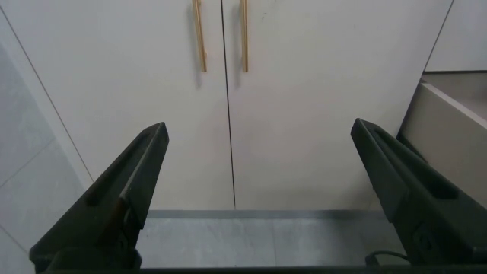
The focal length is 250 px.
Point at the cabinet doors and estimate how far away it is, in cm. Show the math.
Pixel: (304, 114)
Endpoints: (230, 105), (408, 105)
Span in the image = 408 - 230 = 178 px
Real span: about 40.1 cm
Depth = focal length * real span / span in the image = 250 * 40.1 / 178 = 56.3 cm
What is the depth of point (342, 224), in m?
0.85
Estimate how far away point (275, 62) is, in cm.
49.6
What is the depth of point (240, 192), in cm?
73.1
